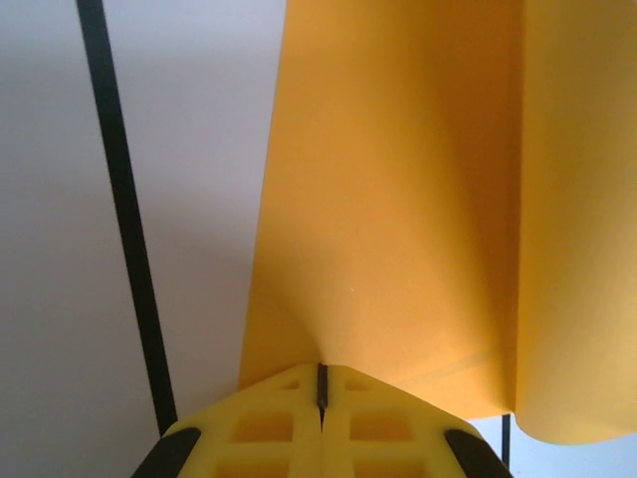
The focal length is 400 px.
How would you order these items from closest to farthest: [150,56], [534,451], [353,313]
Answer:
[150,56] < [353,313] < [534,451]

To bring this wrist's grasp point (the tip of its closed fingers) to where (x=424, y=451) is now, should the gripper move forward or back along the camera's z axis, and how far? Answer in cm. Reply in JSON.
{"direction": "back", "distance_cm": 3.6}

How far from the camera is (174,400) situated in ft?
0.266

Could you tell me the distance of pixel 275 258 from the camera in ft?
0.279

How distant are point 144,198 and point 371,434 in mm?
61

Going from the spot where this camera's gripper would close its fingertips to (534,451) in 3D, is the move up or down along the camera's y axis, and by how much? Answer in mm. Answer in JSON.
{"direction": "down", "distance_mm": 41}

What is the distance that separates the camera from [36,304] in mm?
68

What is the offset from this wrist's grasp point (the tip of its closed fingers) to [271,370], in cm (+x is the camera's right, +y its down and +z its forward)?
(-1.2, -0.5, -0.5)

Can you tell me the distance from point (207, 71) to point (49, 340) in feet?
0.186

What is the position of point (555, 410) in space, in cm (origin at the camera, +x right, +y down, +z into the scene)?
(6.9, 4.9, 11.3)

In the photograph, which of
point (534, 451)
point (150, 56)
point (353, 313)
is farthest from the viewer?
point (534, 451)

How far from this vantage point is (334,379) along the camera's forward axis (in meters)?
0.082

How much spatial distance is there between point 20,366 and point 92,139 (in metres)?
0.042

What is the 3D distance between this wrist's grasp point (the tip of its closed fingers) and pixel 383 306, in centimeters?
2.4

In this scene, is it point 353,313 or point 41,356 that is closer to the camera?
point 41,356

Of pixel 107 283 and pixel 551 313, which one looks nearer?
pixel 107 283

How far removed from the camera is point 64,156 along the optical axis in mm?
66

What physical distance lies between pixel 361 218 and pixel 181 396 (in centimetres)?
5.5

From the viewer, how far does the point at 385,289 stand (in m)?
0.096

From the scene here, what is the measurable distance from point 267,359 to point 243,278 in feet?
0.065

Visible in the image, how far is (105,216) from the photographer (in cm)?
7.0

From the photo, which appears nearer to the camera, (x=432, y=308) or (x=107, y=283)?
(x=107, y=283)

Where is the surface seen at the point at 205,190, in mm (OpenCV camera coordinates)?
(-22, -10, 77)

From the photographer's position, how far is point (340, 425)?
0.065 meters

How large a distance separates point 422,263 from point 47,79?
0.280 feet

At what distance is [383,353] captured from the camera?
100 millimetres

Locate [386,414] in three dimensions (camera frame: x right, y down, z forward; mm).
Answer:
(13, 31, 71)
